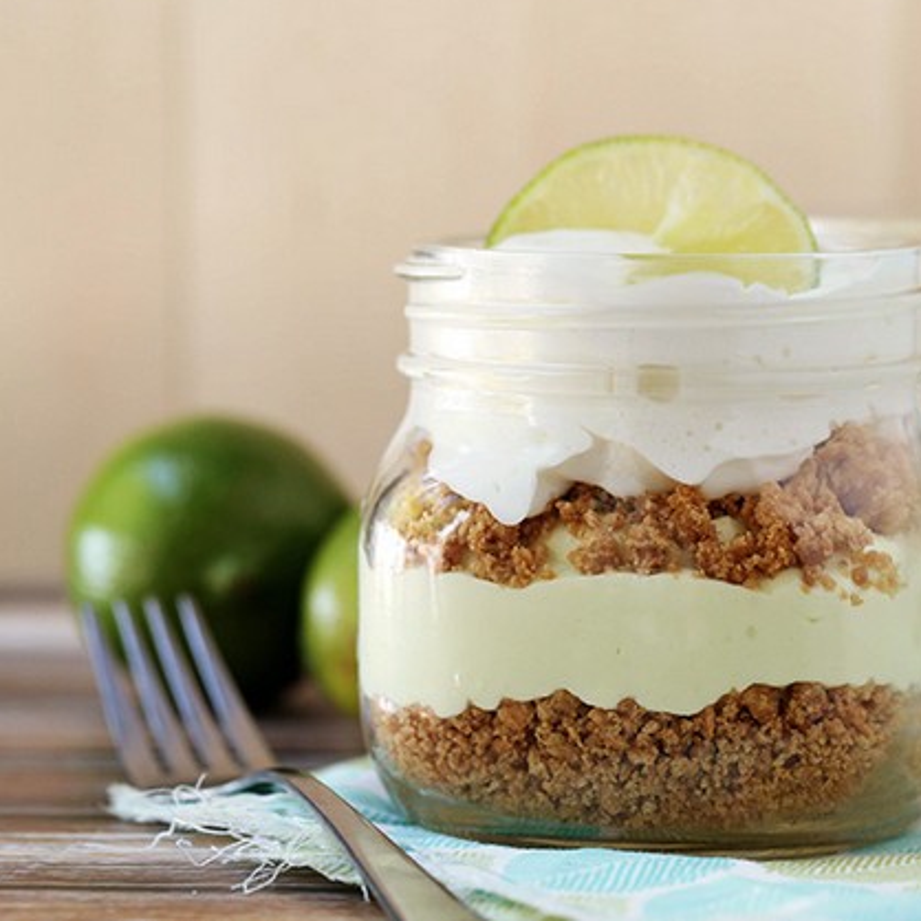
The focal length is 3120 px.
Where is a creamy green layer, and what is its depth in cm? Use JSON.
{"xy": [646, 635], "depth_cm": 42.6}
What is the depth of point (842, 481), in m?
0.44
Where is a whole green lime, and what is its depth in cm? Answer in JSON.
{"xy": [210, 536], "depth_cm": 55.3}
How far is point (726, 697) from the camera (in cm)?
42.7
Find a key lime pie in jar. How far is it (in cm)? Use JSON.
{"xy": [664, 527], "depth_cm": 42.5}
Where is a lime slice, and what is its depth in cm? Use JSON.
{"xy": [666, 203], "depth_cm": 44.8}
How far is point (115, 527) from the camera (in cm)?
55.6
